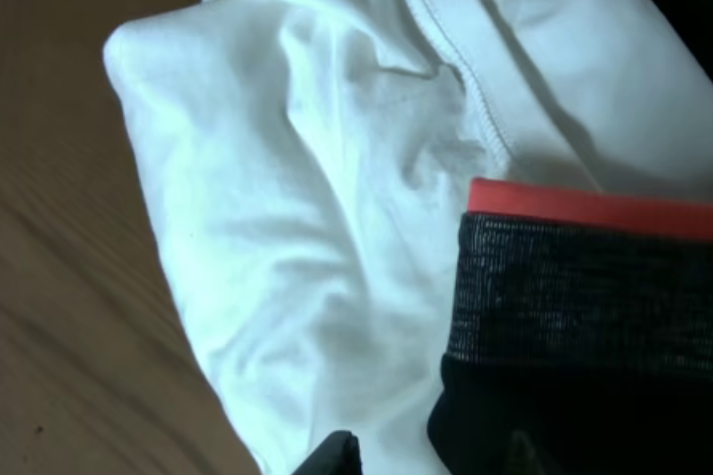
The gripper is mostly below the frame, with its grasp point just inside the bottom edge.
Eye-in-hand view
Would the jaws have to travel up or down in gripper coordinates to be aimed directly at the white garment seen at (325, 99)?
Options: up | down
up
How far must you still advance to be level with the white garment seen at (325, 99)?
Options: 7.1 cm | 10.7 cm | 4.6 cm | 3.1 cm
10.7 cm
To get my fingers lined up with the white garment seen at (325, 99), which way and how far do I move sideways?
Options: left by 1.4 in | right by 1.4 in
left by 1.4 in
